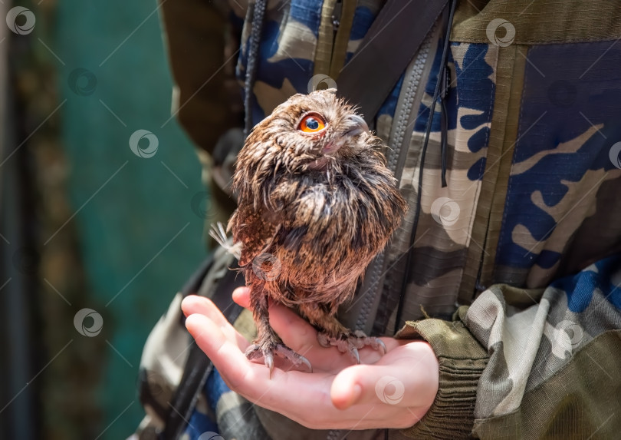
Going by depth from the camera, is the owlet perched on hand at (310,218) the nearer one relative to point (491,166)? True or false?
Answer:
True.
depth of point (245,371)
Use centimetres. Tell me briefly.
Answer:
From the lens, point (245,371) is about 44.3 cm away.
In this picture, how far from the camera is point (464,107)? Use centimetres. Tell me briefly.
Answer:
The camera is separated from point (464,107) by 46.6 cm.
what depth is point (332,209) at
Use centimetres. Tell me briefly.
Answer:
Point (332,209) appears at a camera distance of 41.5 cm.
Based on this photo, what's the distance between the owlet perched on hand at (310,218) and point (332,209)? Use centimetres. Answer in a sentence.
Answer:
The segment joining the owlet perched on hand at (310,218) and point (332,209) has a length of 1.4 cm.
